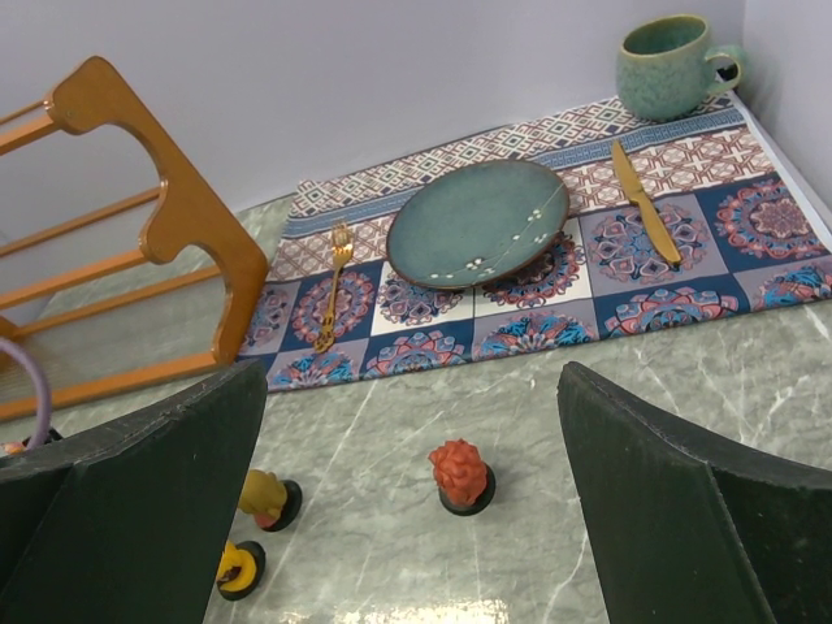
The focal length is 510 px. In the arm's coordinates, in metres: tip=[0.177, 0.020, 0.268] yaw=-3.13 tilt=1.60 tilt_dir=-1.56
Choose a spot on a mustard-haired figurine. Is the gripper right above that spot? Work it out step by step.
Mustard-haired figurine: at (273, 499)
Where the gripper would land: (570, 588)
Offset right in the image ~ -0.229 m
Offset up in the image ~ 0.077 m
Image right, in the arm's axes = (cos(yaw), sin(yaw)) = (cos(-3.13), sin(-3.13)) = (-1.000, -0.012)
Image up, in the arm's axes = (-sin(yaw), cos(yaw)) = (0.012, -1.000)
Move = offset right * image right + offset up * image up = -0.229 * (-1.000, -0.012) + 0.077 * (0.012, -1.000) = (0.230, -0.074) m
Target = tip + move = (0.177, 0.020) + (0.230, -0.074) = (0.407, -0.054) m
Distance to move = sqrt(0.230**2 + (-0.074)**2) = 0.242 m
Lined up (within 0.02 m)? 0.242 >= 0.02, so no
